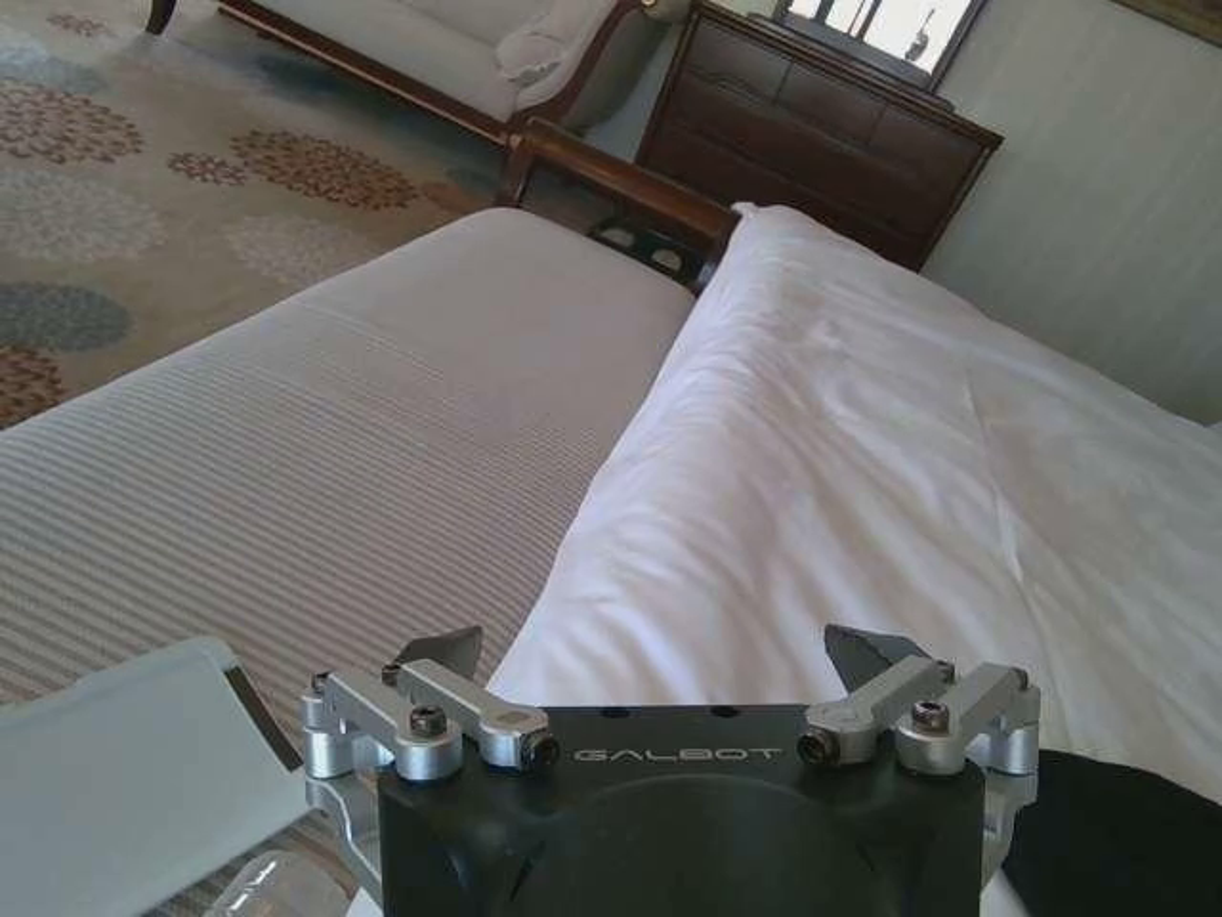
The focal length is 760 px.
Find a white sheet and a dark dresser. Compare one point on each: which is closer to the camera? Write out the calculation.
White sheet: pixel (854, 453), depth: about 72.8 cm
Dark dresser: pixel (770, 115), depth: about 268.0 cm
Depths: 72.8 < 268.0
Closer: white sheet
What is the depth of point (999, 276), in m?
3.164
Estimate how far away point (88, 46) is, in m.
2.506
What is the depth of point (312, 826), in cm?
42.7
